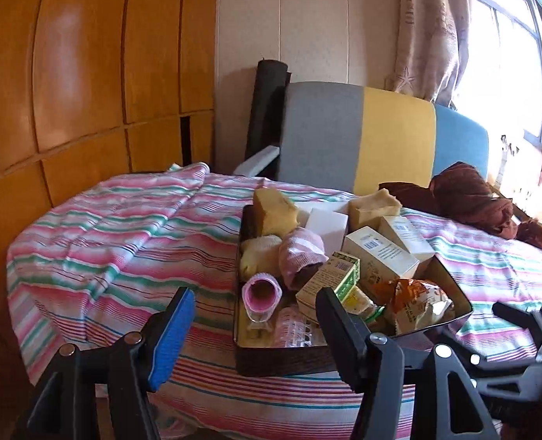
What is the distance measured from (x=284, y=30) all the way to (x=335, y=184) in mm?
957

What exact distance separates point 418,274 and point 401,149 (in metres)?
0.872

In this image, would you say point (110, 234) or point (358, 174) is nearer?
point (110, 234)

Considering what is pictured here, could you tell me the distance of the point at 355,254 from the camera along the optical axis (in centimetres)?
29.4

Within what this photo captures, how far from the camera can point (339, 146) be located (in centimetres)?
104.0

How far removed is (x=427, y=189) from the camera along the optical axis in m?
0.592

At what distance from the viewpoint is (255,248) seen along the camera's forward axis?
303 millimetres

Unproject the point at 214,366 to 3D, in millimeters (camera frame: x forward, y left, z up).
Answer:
(197, 53, -142)

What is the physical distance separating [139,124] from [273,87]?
27.45 inches

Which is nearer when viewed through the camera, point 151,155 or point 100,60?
point 100,60

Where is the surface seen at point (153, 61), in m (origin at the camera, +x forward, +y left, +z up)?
(0.768, 0.486, 0.686)

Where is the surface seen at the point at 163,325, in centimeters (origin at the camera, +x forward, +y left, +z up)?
(7.7, 4.0, -4.0)

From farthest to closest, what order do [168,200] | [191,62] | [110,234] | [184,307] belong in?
[191,62]
[168,200]
[110,234]
[184,307]

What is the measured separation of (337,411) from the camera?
15.9cm

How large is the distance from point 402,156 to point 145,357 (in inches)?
45.84

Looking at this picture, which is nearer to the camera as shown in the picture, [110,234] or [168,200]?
[110,234]

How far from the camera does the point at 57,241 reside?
33.3cm

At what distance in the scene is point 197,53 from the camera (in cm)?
103.7

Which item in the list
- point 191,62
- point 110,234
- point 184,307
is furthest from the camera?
point 191,62

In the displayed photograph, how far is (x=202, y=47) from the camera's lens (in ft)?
3.496

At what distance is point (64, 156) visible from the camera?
19.88 inches

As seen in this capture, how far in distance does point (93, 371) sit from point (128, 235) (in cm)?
36.6

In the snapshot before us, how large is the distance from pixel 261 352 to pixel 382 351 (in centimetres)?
12.6
